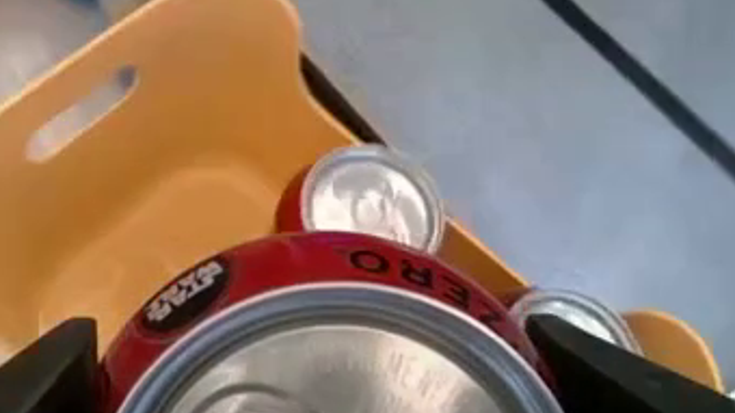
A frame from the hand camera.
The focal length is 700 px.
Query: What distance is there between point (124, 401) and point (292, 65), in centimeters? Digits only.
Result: 26.2
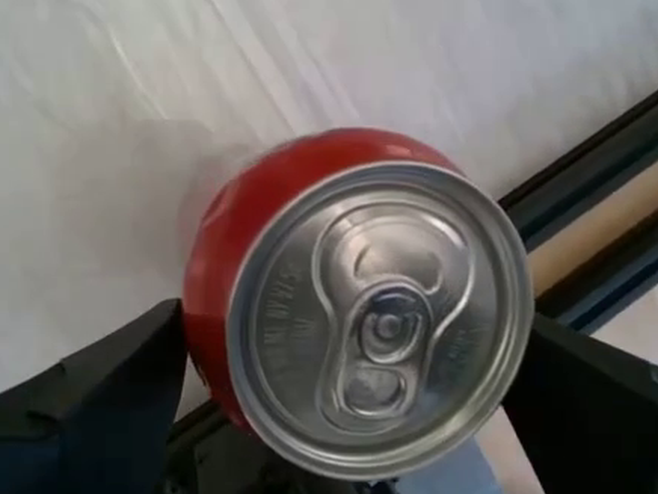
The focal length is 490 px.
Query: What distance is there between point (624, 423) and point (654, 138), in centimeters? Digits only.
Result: 20.8
